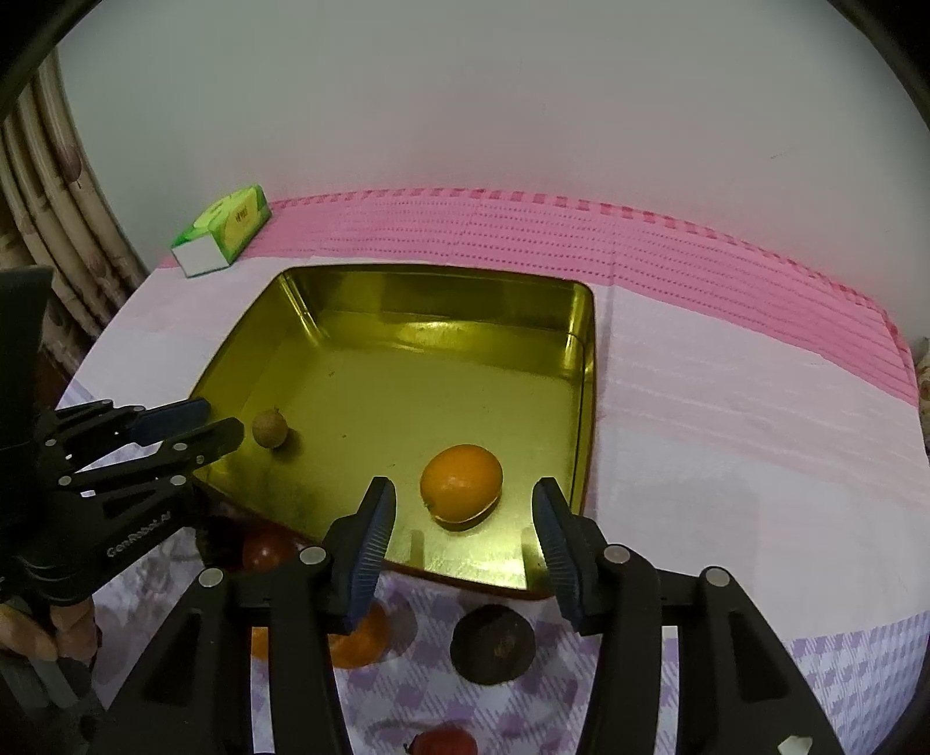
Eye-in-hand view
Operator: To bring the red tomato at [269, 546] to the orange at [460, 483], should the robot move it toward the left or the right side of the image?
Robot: right
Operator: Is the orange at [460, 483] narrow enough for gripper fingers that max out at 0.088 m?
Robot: yep
